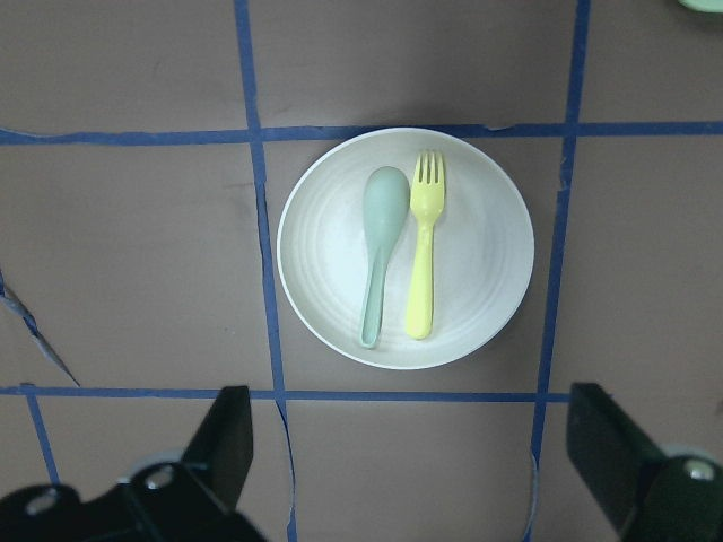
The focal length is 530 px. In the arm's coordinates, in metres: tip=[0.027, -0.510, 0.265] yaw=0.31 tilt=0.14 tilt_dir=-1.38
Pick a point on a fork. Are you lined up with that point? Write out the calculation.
Fork: at (427, 185)
Where the gripper would land: (398, 201)
Offset right in the image ≈ 0.022 m
Offset up in the image ≈ 0.013 m
Image right, in the arm's axes = (cos(yaw), sin(yaw)) = (cos(0.31), sin(0.31)) = (0.952, 0.305)
Image up, in the arm's axes = (-sin(yaw), cos(yaw)) = (-0.305, 0.952)
Move = offset right × image right + offset up × image up = 0.022 × (0.952, 0.305) + 0.013 × (-0.305, 0.952) = (0.017, 0.019) m
Target = tip + move = (0.027, -0.510) + (0.017, 0.019) = (0.044, -0.491) m
Distance to move = √(0.017² + 0.019²) = 0.025 m
Lined up (within 0.02 m)? 0.025 ≥ 0.02, so no
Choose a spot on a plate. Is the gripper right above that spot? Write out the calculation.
Plate: at (482, 230)
Where the gripper would land: (398, 201)
Offset right in the image ≈ 0.069 m
Offset up in the image ≈ -0.028 m
Image right, in the arm's axes = (cos(yaw), sin(yaw)) = (cos(0.31), sin(0.31)) = (0.952, 0.305)
Image up, in the arm's axes = (-sin(yaw), cos(yaw)) = (-0.305, 0.952)
Move = offset right × image right + offset up × image up = 0.069 × (0.952, 0.305) + (-0.028) × (-0.305, 0.952) = (0.074, -0.006) m
Target = tip + move = (0.027, -0.510) + (0.074, -0.006) = (0.101, -0.516) m
Distance to move = √(0.074² + (-0.006)²) = 0.074 m
Lined up (within 0.02 m)? 0.074 ≥ 0.02, so no
